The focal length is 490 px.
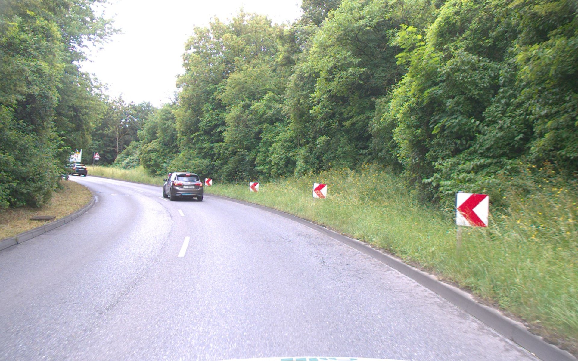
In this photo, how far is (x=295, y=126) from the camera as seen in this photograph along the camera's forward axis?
28.6 m

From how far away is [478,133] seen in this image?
37.8 ft

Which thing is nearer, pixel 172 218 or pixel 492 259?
pixel 492 259

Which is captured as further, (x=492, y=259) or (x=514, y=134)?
(x=514, y=134)

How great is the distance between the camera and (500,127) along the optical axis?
37.9 feet

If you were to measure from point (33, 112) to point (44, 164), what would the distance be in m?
1.65

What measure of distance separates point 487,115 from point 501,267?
703 centimetres

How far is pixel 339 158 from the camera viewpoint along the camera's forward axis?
2304 centimetres

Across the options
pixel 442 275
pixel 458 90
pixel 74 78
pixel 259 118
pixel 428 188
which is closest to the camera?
pixel 442 275

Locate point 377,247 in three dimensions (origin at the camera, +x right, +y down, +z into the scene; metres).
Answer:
(1.68, 1.34, 9.75)

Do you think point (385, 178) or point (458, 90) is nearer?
point (458, 90)

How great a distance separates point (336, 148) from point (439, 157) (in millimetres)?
11451

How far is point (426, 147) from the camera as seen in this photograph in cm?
1452

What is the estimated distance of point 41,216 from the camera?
15563 mm

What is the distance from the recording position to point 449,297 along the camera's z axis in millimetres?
6892

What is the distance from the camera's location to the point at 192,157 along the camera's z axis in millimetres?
42871

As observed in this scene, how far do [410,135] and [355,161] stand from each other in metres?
8.97

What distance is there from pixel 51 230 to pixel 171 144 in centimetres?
4255

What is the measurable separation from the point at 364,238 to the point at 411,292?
4.23 m

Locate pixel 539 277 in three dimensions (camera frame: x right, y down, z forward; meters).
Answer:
(2.73, 1.06, 5.40)

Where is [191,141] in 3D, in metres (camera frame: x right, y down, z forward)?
(-10.15, -3.41, 48.04)

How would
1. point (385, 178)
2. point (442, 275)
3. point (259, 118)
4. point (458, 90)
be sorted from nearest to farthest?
1. point (442, 275)
2. point (458, 90)
3. point (385, 178)
4. point (259, 118)

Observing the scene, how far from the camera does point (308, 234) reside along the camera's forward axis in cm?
1326
